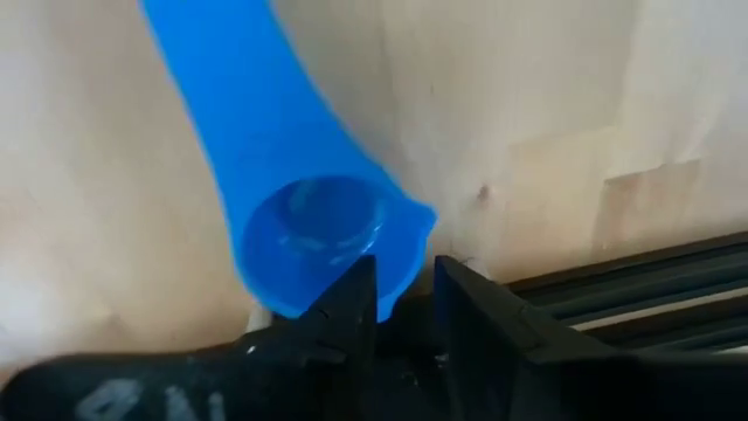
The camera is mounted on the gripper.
- axial distance tip to the dark blue measuring cup at 318,209 (millimetres): 44
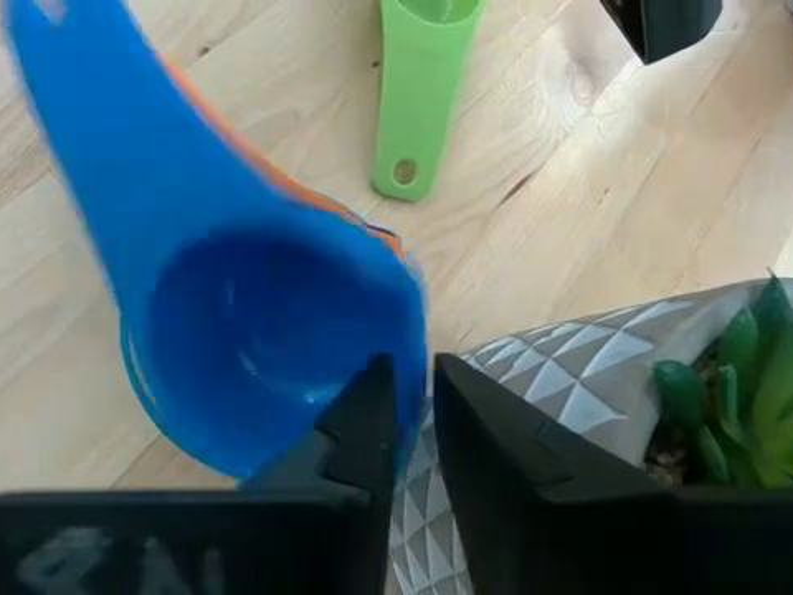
- axial distance tip to the patterned pot at 574,366 (millimetres): 12
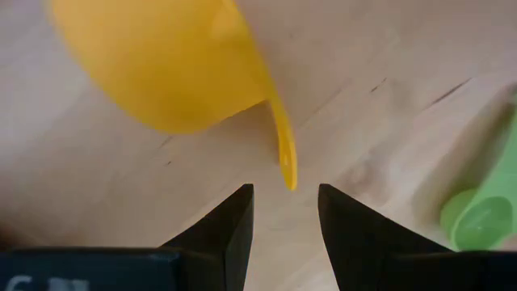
- axial distance tip to the green measuring cup at 478,217 (millimetres): 80
